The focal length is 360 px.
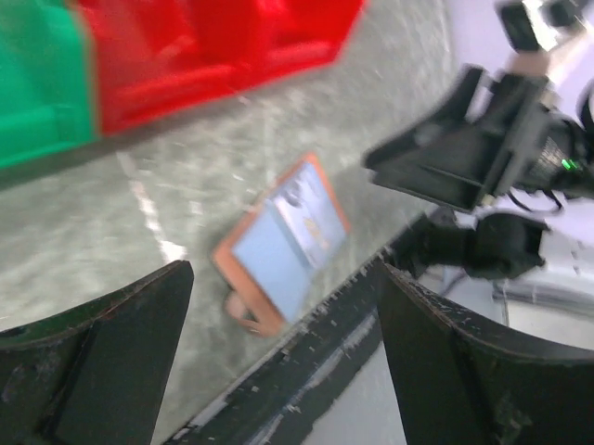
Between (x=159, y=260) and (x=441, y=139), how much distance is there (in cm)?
22.7

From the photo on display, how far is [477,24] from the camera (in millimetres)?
632

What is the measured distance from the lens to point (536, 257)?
0.427 m

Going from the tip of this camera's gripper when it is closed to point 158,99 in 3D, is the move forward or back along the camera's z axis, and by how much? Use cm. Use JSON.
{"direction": "forward", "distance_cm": 7.5}

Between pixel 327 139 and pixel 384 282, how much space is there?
291 mm

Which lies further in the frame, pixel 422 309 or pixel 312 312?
pixel 312 312

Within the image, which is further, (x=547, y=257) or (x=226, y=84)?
(x=547, y=257)

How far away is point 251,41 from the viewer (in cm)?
25.0

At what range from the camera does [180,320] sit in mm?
134

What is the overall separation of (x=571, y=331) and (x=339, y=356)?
775 millimetres

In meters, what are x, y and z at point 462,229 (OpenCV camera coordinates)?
(0.231, 0.006, 0.502)

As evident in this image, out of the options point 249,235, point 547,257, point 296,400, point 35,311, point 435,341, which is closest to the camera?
point 435,341

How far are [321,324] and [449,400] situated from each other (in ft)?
1.092

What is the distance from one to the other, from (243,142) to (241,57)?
0.077m

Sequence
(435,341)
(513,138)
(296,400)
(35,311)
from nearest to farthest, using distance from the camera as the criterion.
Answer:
1. (435,341)
2. (35,311)
3. (513,138)
4. (296,400)

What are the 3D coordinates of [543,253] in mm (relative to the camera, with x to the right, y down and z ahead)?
(294, 34, 428)

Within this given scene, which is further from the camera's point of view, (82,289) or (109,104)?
(82,289)

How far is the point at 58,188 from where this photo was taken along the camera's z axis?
0.736 feet

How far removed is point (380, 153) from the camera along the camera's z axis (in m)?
0.308

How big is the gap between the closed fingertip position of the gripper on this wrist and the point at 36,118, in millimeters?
151

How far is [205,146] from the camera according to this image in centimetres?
29.4

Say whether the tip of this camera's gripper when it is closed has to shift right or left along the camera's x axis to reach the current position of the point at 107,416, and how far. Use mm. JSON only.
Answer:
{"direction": "left", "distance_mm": 45}

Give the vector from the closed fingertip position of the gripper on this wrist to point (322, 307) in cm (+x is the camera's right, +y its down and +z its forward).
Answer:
(2.8, 7.2, 25.1)

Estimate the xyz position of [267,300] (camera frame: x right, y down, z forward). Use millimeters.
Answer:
(-25, 66, 318)

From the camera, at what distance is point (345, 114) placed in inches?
16.46

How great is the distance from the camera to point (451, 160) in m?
0.269

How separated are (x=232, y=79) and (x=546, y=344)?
0.252 metres
